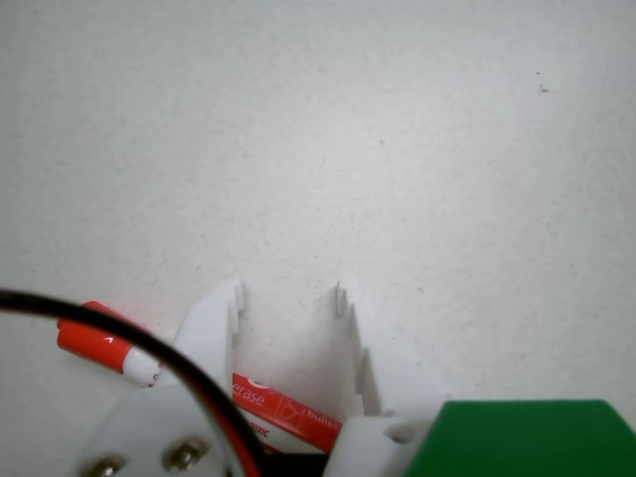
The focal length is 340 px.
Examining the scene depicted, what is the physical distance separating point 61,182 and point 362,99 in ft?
0.486

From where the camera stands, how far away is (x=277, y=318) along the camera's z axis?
0.153 meters

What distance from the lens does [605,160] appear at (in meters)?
0.149

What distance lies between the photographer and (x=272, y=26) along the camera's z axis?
166mm

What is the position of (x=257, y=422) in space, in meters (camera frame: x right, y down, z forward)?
(-0.023, 0.070, 0.135)

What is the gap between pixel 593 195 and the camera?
148mm

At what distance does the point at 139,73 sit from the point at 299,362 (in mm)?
157

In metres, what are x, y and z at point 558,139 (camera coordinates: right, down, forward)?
(0.107, -0.046, 0.151)

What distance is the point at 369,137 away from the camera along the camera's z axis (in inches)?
6.20

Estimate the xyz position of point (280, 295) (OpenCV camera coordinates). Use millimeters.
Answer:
(-16, 23, 154)

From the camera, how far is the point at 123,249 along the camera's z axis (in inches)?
6.30

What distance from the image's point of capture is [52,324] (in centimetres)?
15.9

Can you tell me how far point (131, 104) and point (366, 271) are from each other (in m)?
0.137

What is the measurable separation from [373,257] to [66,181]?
0.492ft

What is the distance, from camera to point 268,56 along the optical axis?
164 mm

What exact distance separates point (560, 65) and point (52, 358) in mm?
267

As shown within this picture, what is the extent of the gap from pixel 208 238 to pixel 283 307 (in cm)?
4.7

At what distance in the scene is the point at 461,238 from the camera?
0.151 meters
